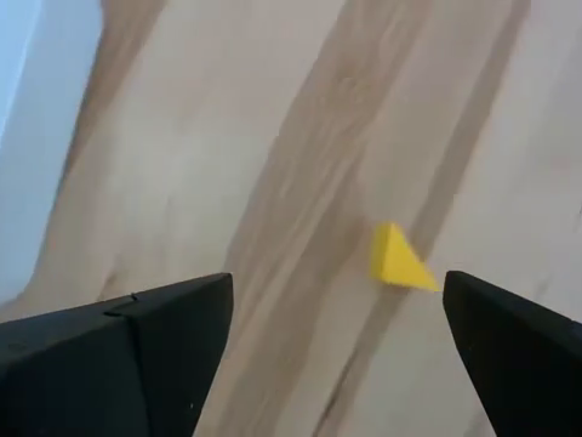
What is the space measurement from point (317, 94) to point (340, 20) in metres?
0.046

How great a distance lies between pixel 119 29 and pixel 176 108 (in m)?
0.054

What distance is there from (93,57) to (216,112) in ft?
0.224

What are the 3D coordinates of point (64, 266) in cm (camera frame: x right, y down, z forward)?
(-12.0, 2.5, 21.0)

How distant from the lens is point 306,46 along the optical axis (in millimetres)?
224

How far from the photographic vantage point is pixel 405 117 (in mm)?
225

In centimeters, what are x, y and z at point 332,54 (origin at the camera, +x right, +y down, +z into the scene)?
(2.4, -9.4, 22.5)

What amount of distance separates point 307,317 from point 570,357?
16.2 centimetres

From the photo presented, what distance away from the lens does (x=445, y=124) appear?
22.7 cm

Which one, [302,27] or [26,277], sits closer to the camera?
[26,277]

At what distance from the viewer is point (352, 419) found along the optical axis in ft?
0.703

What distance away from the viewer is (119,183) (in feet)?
0.701

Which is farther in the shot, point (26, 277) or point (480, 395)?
point (26, 277)

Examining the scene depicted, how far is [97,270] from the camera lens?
0.210 m

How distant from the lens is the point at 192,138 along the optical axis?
8.56 inches

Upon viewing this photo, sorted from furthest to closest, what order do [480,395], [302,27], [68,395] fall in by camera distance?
1. [302,27]
2. [480,395]
3. [68,395]

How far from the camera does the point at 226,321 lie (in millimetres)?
100

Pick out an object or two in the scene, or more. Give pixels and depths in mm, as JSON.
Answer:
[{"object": "wedge", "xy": [403, 257], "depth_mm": 190}]
